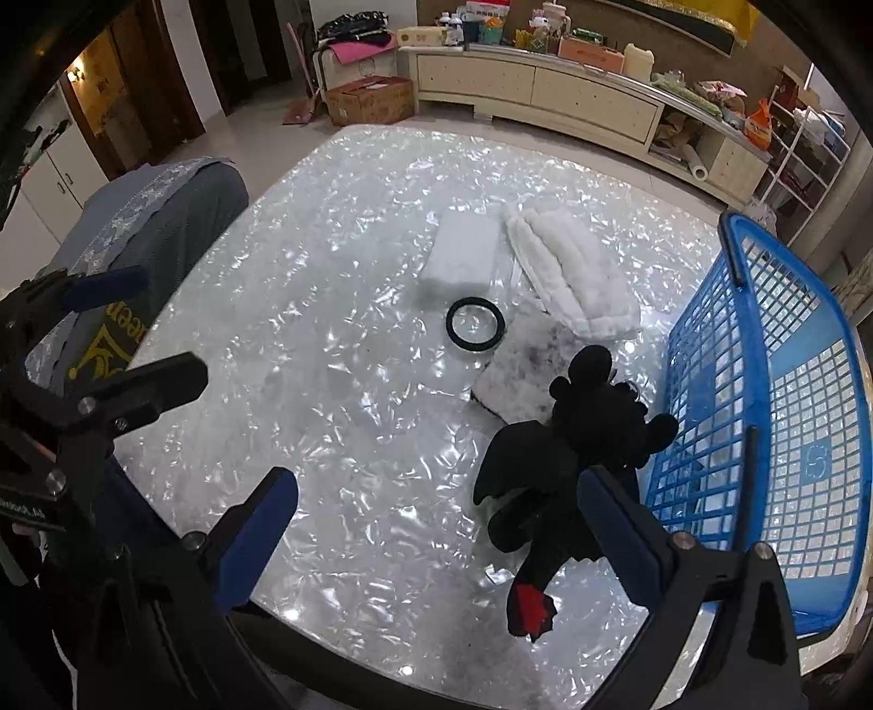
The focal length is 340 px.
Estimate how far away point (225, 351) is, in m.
0.240
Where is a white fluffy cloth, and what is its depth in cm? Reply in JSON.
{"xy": [580, 284], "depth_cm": 23.0}
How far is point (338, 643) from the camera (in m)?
0.150
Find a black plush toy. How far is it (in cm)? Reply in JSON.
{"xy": [534, 462], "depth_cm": 15.4}
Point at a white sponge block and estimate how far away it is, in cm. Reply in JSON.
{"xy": [459, 267], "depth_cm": 24.3}
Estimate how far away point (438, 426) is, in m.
0.211
